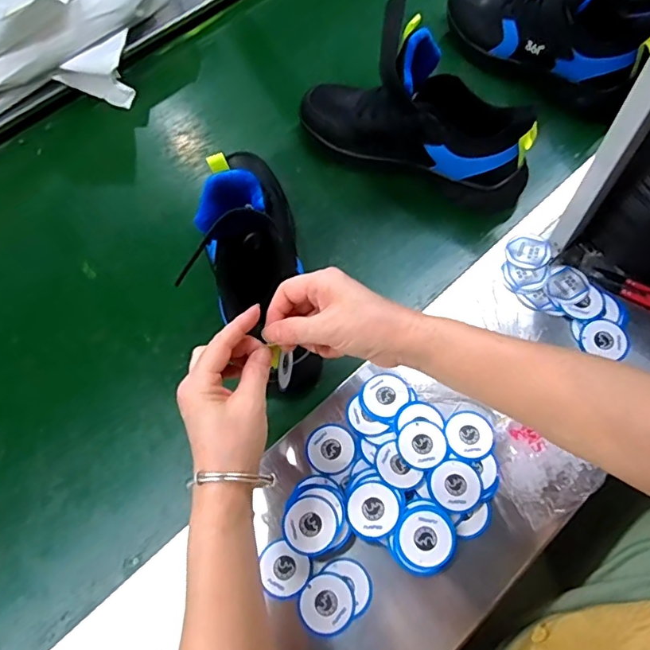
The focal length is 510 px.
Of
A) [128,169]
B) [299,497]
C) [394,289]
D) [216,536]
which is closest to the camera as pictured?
[216,536]

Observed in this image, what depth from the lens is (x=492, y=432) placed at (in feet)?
1.53

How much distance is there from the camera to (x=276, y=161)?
2.208 feet

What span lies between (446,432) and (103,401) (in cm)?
36.1

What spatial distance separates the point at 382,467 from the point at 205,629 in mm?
196

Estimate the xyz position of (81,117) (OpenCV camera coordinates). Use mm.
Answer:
(-323, -276, 708)

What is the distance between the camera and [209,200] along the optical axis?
472 mm

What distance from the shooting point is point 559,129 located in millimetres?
678

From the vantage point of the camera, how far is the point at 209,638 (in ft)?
1.04

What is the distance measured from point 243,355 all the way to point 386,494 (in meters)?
0.18

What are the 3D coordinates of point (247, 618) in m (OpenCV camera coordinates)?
(-0.051, 0.195, 0.336)

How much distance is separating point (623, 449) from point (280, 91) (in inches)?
24.36

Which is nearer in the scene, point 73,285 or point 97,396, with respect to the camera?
point 97,396

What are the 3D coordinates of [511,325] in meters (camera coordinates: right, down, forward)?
(0.191, 0.001, 0.510)

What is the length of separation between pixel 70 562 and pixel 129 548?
0.06m

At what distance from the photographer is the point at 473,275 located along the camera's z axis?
561mm

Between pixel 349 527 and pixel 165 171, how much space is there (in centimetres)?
49.3

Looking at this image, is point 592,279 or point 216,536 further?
point 592,279

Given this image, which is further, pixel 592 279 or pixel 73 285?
pixel 73 285

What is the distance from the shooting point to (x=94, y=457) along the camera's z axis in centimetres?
52.9

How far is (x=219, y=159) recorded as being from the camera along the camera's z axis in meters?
0.46

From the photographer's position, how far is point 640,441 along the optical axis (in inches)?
12.31

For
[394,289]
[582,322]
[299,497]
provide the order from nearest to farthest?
1. [299,497]
2. [582,322]
3. [394,289]
